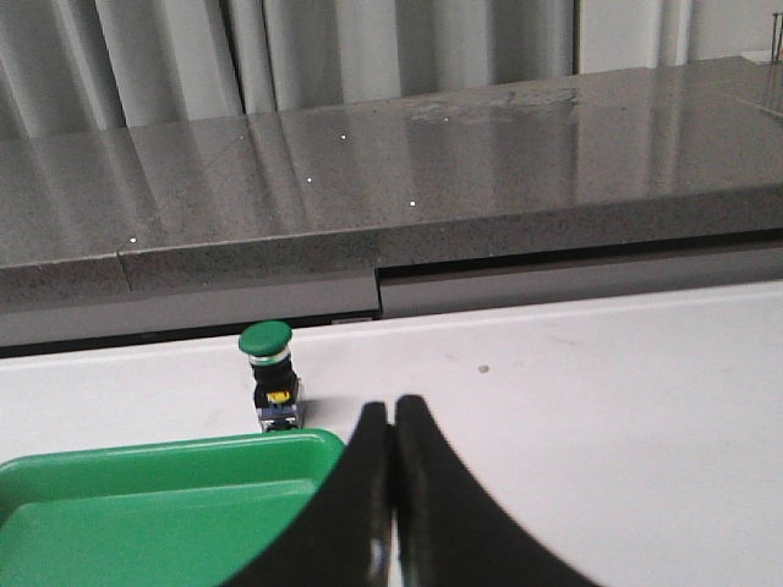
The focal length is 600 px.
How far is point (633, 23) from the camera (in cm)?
102.9
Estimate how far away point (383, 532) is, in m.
0.072
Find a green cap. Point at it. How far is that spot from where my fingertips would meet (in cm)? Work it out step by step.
Where the fingertips would meet: at (403, 444), depth ≈ 11.7 cm
Green cap: at (262, 339), depth ≈ 42.0 cm
Forward = object depth - fingertip depth = 42.0 - 11.7 = 30.3 cm
Right of the fingertips ≈ -9.0 cm
Down from the fingertips ≈ 1.0 cm
Total distance = √(forward² + right² + down²) = √(30.3² + (-9.0)² + 1.0²) = 31.6 cm
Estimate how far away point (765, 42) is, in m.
1.048
